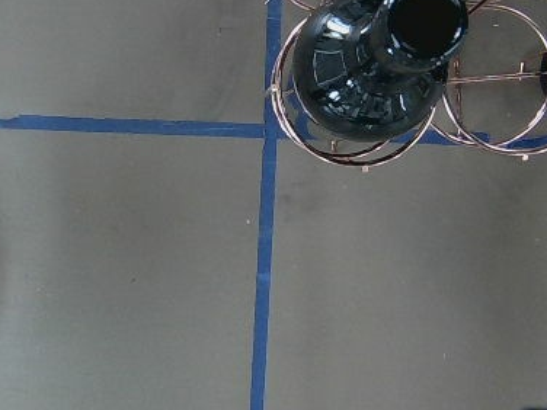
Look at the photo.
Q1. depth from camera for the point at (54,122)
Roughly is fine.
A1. Approx. 18 inches

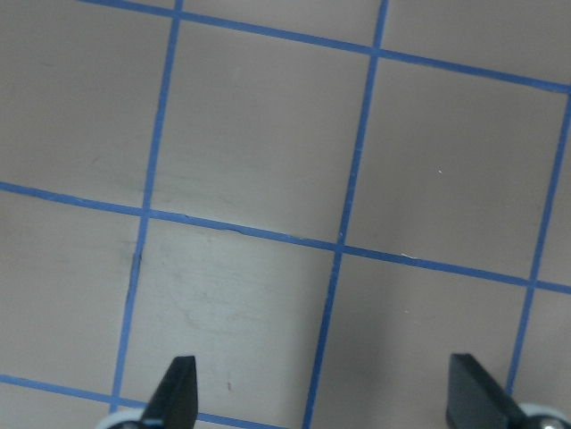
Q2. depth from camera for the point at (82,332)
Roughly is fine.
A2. Approx. 20 inches

